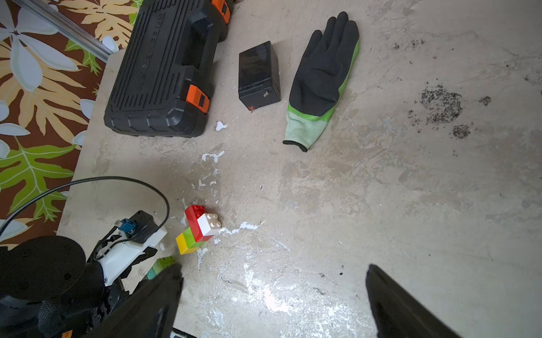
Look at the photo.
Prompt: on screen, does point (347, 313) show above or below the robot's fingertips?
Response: below

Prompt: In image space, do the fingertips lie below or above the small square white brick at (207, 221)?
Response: below

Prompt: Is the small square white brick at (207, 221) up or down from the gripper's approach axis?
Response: down

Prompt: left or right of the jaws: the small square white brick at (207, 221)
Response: left

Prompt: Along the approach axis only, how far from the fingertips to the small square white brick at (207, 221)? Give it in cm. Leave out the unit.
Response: 20.4

